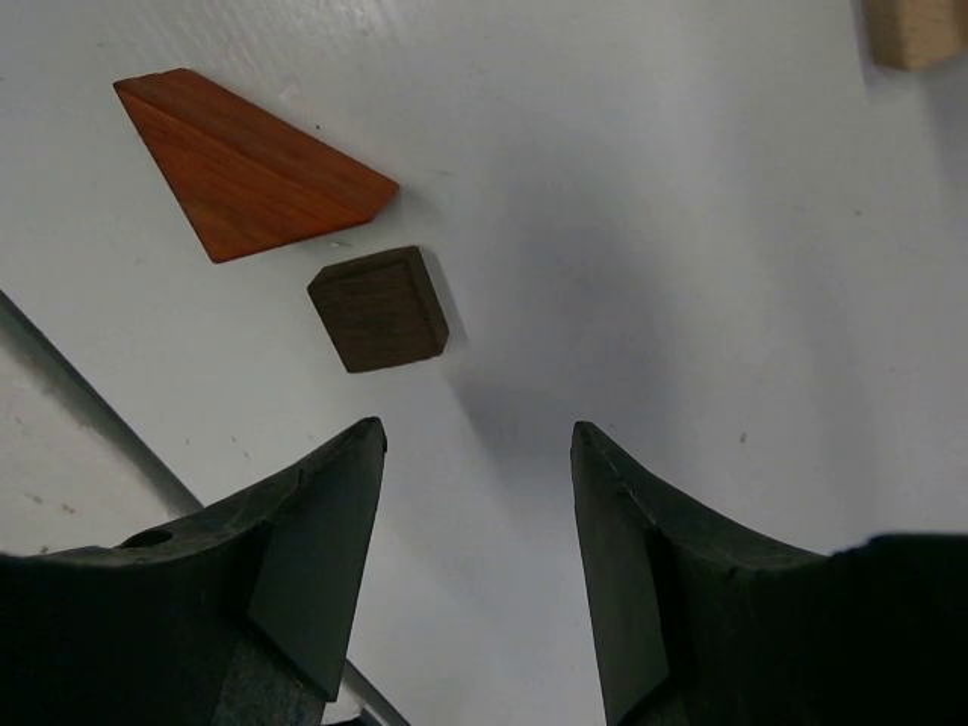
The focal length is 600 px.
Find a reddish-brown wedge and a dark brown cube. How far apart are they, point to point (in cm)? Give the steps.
Reddish-brown wedge: pixel (250, 159), depth ~ 12.8 cm
Dark brown cube: pixel (378, 310), depth ~ 16.2 cm
Offset in the image plane ~ 3.7 cm
Depth offset = 16.2 - 12.8 = 3.4 cm
Straight-line distance = sqrt(offset in the image plane**2 + depth offset**2) = sqrt(3.7**2 + 3.4**2) = 5.0 cm
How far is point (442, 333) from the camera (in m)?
0.172
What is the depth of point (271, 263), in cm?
17.1
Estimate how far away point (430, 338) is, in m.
0.166
